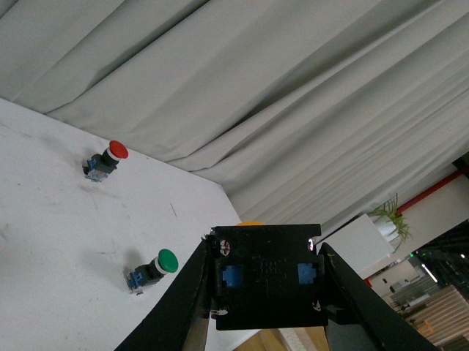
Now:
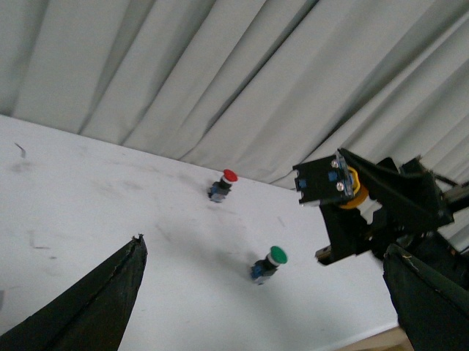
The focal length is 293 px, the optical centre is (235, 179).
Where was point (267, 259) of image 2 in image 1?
[152, 264]
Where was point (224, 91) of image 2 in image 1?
[126, 34]
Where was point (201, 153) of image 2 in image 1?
[81, 112]
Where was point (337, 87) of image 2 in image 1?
[261, 70]
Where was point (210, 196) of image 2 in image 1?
[86, 172]
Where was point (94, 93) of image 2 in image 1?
out of view
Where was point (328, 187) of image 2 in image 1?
moved
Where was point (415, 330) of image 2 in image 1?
on the gripper
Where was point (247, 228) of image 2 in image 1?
[131, 218]
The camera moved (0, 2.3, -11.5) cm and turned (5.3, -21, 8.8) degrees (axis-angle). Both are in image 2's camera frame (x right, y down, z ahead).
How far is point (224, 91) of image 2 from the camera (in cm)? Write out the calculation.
Match in image 1: (126, 34)
Lens distortion: small
Without the rotation = (126, 34) rotated by (-5.3, 21, -8.8) degrees = (223, 84)
Parallax in y = 84 − 91 = -7 px, too small to triangulate
Estimated depth ≈ 59.7 cm
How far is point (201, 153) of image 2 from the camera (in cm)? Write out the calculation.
Match in image 1: (81, 112)
Lens distortion: small
Without the rotation = (81, 112) rotated by (-5.3, 21, -8.8) degrees = (196, 160)
Parallax in y = 160 − 153 = 7 px, too small to triangulate
Estimated depth ≈ 71.8 cm
